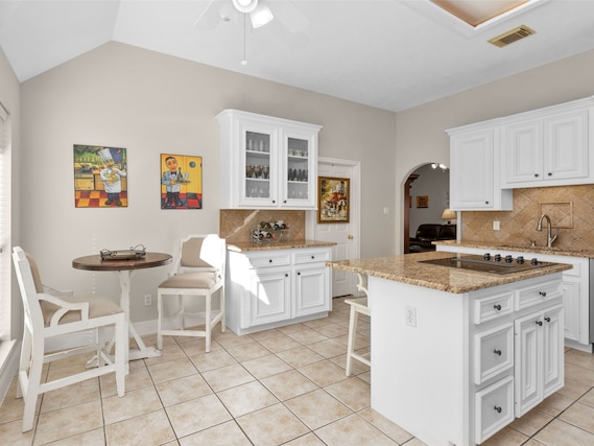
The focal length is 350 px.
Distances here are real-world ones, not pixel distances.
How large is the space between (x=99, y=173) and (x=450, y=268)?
321cm

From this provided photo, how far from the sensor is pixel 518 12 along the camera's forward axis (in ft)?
9.62

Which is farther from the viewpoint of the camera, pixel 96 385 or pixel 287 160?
pixel 287 160

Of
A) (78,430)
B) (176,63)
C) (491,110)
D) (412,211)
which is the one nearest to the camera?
(78,430)

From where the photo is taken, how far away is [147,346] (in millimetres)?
3286

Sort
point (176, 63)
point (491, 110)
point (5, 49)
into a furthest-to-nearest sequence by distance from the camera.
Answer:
point (491, 110) > point (176, 63) > point (5, 49)

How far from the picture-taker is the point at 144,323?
3.59 m

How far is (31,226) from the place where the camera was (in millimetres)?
3054

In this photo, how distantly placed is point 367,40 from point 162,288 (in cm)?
309

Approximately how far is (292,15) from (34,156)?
2593 millimetres

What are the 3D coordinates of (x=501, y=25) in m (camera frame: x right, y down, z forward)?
(1.83, -1.77, 3.17)

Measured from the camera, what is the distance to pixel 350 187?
533 centimetres

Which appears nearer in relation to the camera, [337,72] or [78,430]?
[78,430]

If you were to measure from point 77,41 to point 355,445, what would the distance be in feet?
12.2

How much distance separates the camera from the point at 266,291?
371cm

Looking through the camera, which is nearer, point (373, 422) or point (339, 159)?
point (373, 422)

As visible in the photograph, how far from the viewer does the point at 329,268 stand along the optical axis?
167 inches

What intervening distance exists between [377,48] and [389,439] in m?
3.43

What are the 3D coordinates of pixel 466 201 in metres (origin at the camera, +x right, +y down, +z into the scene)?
(2.12, -0.28, 4.44)

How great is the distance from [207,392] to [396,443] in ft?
4.29

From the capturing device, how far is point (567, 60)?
153 inches

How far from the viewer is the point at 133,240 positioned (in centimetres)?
350

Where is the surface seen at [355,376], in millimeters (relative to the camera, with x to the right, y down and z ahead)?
(457, 1210, 2746)
